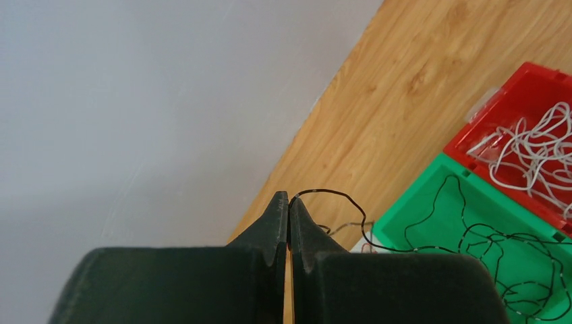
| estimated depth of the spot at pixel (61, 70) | 310 mm |
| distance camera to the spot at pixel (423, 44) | 449 mm |
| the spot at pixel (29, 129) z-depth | 320 mm |
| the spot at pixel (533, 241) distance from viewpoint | 306 mm |
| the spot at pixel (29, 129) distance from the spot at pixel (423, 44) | 535 mm |
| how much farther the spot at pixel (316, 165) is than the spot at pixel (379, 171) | 75 mm |
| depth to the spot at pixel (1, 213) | 346 mm |
